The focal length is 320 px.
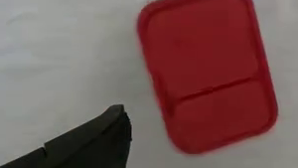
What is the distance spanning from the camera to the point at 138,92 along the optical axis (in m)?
0.215

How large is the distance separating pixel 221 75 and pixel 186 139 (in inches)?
1.16

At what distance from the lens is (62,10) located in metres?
0.207

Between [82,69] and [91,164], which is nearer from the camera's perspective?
[91,164]

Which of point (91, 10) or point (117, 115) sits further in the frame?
point (91, 10)

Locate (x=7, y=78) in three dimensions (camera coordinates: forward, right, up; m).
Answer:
(0.218, -0.084, 0.004)

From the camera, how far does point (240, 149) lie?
0.220 metres

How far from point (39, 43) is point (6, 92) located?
0.120 ft

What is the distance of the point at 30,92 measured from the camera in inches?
8.62

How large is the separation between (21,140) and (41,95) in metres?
0.032

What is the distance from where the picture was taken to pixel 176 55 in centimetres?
12.4

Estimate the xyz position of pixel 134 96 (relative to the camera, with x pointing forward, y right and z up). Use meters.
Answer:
(0.216, -0.008, -0.008)

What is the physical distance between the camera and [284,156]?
219mm

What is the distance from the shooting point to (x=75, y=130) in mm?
91

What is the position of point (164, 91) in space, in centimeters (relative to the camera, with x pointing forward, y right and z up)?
(12.7, 0.7, -0.3)

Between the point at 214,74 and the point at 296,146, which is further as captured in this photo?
the point at 296,146

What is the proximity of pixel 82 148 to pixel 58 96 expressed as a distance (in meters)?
0.145

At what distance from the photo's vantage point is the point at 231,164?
222 millimetres

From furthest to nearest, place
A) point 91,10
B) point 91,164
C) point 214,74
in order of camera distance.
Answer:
1. point 91,10
2. point 214,74
3. point 91,164

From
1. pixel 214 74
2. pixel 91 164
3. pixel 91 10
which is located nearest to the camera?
pixel 91 164

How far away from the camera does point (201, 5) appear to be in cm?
12.1

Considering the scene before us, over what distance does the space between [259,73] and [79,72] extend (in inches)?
4.93

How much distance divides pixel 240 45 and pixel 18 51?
14.6cm
